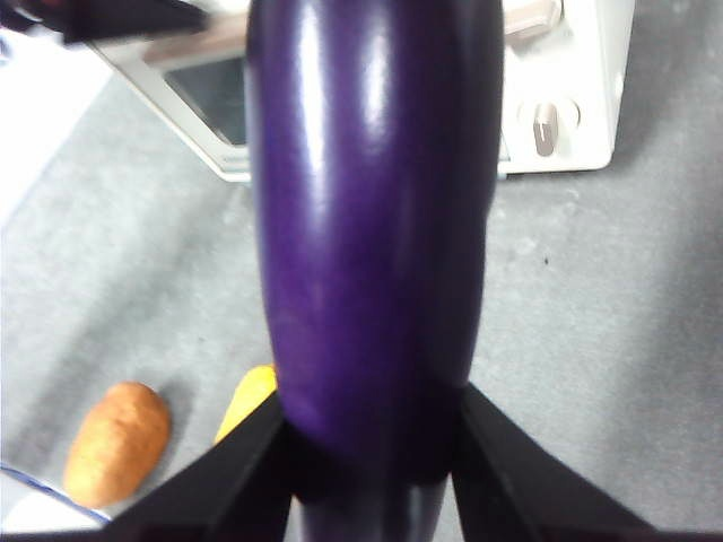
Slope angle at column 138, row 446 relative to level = 85 deg
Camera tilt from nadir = 41 deg
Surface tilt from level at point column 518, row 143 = 87 deg
